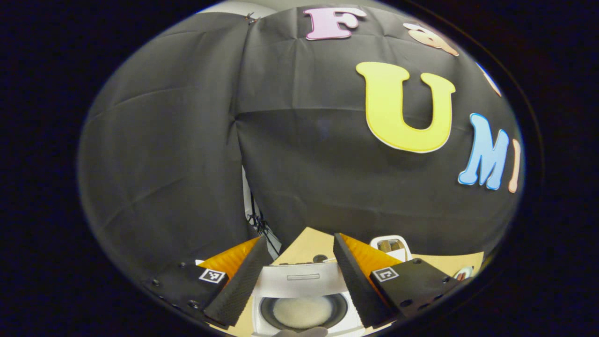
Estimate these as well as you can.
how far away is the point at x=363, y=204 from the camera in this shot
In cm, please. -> roughly 53.5 centimetres
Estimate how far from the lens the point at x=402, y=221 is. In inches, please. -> roughly 18.9 inches
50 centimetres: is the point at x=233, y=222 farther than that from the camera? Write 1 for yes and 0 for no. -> 1
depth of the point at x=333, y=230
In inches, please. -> roughly 25.7 inches
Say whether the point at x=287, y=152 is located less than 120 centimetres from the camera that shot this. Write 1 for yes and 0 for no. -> 1
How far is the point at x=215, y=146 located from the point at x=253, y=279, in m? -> roughly 0.618 metres
